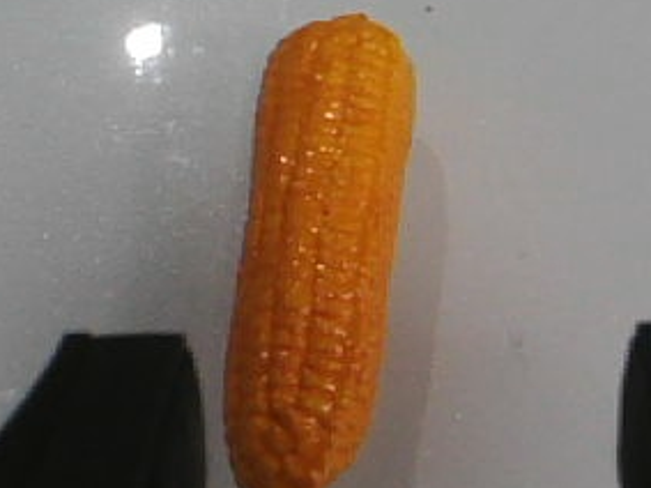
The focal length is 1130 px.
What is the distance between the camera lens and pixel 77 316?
1.077 ft

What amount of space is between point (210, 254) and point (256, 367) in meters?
0.058

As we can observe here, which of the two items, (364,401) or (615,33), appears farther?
(615,33)

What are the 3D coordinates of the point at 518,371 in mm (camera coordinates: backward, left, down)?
(-317, -53, 35)

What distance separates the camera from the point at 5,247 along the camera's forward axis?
0.336m

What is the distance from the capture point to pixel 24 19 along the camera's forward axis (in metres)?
0.364

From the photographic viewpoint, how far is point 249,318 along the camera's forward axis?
290mm

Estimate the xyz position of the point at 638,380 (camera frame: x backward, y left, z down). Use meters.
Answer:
(-0.109, -0.030, 0.013)

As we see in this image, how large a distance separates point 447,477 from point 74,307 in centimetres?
11.4

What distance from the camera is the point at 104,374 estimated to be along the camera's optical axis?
0.349 feet

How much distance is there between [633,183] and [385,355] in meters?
0.091

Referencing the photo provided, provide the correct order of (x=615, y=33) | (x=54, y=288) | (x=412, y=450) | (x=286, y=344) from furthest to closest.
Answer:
1. (x=615, y=33)
2. (x=54, y=288)
3. (x=412, y=450)
4. (x=286, y=344)

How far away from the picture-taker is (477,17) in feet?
1.173

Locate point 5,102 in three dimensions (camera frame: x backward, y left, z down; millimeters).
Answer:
(-353, 98, -44)

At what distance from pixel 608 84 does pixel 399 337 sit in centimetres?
10.4

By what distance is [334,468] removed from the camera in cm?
28.7

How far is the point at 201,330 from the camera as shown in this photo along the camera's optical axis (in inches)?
12.82

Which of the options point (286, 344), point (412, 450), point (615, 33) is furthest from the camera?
point (615, 33)

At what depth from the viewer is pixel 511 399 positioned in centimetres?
31.5

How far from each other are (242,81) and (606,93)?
114mm

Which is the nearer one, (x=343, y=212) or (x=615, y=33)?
(x=343, y=212)

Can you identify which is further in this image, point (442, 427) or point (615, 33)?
point (615, 33)

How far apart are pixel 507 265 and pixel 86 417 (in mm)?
239
